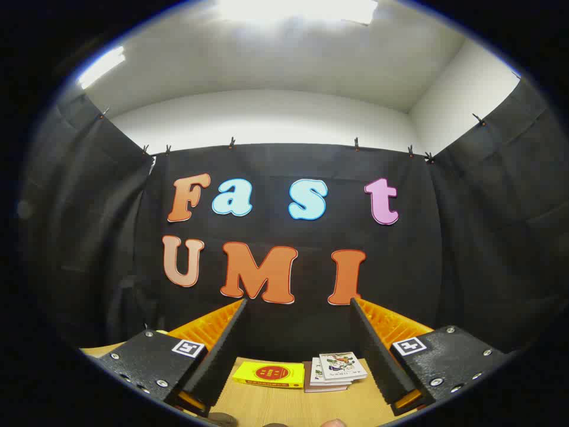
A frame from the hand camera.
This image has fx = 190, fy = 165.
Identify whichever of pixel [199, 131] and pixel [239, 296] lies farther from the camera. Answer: Pixel [199, 131].
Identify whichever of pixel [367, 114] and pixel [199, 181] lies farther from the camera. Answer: Pixel [367, 114].
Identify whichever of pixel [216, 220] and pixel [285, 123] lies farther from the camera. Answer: Pixel [285, 123].
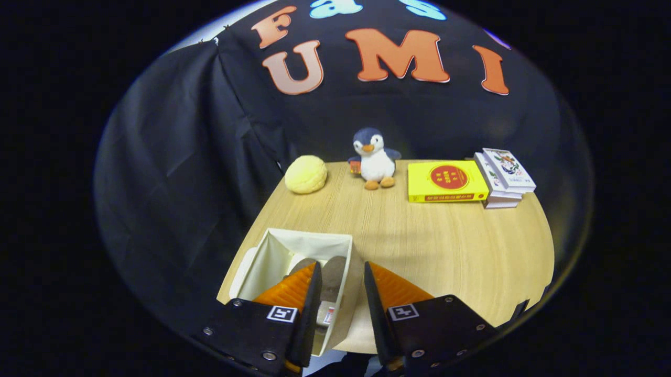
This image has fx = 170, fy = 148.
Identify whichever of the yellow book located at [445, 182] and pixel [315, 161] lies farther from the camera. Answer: Pixel [315, 161].
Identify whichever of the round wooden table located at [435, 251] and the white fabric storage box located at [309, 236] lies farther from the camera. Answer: The round wooden table.
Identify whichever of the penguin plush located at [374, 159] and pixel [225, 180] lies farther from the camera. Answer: Pixel [225, 180].
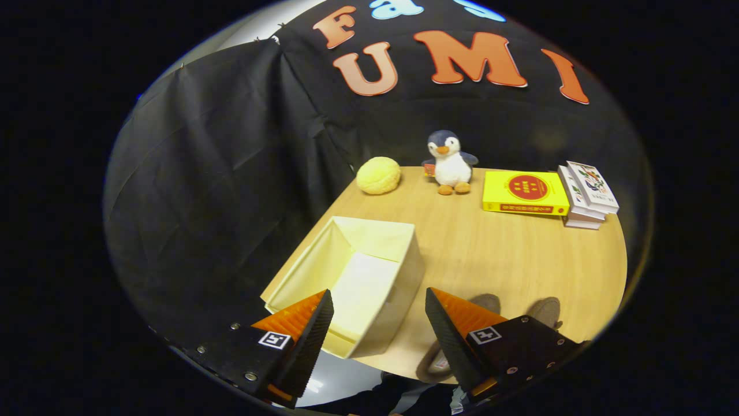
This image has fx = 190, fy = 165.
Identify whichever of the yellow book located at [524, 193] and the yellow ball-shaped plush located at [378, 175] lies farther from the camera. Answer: The yellow ball-shaped plush.
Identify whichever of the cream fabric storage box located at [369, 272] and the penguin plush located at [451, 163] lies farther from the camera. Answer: The penguin plush.
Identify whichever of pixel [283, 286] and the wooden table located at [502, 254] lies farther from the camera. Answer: The wooden table located at [502, 254].
